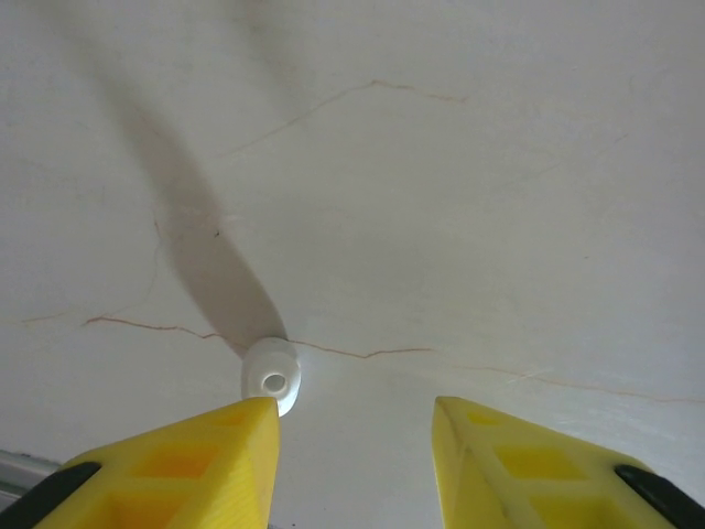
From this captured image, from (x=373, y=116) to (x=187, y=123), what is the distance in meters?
0.042

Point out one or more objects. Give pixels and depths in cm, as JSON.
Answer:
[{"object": "white bud", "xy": [271, 378], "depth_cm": 10.8}]

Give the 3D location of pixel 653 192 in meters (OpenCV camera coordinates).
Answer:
(0.065, -0.015, 0.091)

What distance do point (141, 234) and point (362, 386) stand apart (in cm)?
7.1

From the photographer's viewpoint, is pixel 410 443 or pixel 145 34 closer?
pixel 145 34

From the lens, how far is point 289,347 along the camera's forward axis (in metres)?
0.116

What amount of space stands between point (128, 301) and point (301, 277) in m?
0.050

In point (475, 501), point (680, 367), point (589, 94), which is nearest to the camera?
point (475, 501)

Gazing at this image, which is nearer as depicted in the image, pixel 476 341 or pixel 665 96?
pixel 665 96

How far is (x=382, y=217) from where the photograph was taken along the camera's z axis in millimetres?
101

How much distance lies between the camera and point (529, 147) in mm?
91

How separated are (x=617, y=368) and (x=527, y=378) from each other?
0.072ft

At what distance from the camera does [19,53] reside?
0.316 feet

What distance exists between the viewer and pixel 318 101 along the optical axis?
0.304 feet

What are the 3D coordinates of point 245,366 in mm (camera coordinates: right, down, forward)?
(-27, 26, 112)

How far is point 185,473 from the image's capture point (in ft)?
0.242

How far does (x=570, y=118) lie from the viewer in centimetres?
8.8

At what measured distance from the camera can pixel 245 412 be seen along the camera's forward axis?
8.2 centimetres
